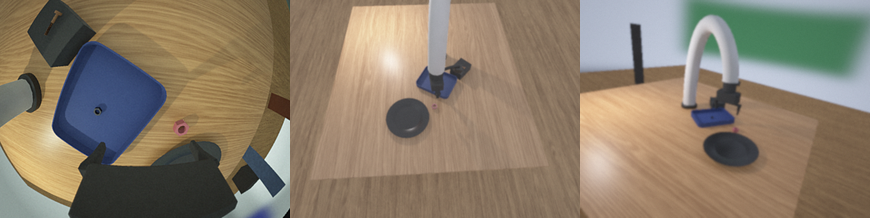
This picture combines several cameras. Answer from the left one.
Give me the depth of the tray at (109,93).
Roughly 0.176 meters.

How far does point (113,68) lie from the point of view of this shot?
Roughly 0.162 meters.

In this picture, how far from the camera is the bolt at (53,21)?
Roughly 0.080 meters.

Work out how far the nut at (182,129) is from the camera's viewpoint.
Roughly 0.208 meters.

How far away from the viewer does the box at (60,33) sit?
Roughly 0.094 meters.

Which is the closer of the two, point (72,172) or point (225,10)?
Point (225,10).

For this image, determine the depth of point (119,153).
Roughly 0.200 meters.

